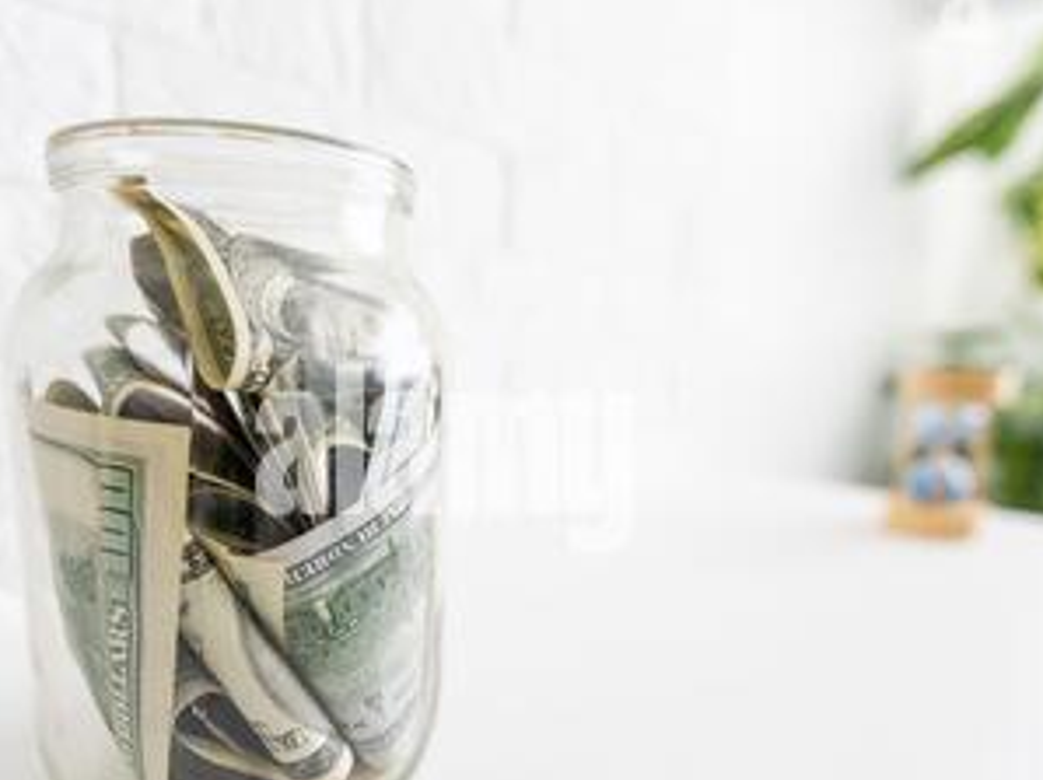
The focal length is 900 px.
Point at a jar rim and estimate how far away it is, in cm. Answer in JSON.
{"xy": [225, 134], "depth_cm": 18.5}
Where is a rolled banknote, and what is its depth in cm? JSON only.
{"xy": [355, 610], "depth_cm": 18.5}
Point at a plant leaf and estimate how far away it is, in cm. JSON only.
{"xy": [1002, 106], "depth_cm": 77.5}
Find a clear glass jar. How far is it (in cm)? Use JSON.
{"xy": [229, 491], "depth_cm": 17.3}
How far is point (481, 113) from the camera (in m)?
0.43
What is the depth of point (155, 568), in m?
0.17
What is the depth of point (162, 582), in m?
0.17
